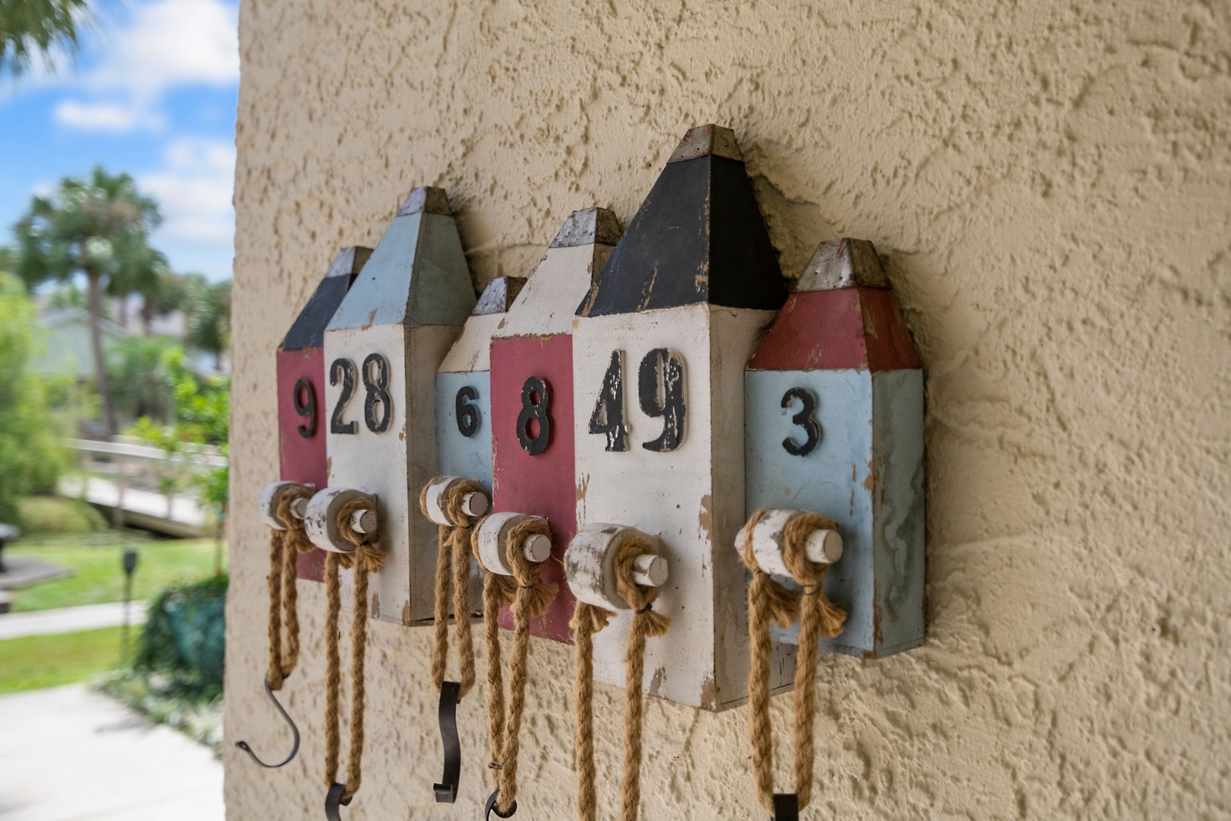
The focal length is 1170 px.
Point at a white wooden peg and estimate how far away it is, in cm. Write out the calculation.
Position in the image: (773, 542)
Opposite edges: (736, 538), (841, 549)
Apparent size = √((841 − 736)² + (549 − 538)²) = 106 px
True size ≈ 4.7 cm
Distance from the camera = focal length × true size / apparent size = 1170 × 4.7 / 106 = 51.9 cm
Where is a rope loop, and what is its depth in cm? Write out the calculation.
Position in the image: (806, 656)
Opposite edges: (772, 809), (794, 514)
Apparent size = √((794 − 772)² + (809 − 514)²) = 296 px
True size ≈ 13.7 cm
Distance from the camera = focal length × true size / apparent size = 1170 × 13.7 / 296 = 54.2 cm
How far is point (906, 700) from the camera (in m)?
0.583
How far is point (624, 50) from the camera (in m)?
0.714
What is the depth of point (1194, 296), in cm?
49.6
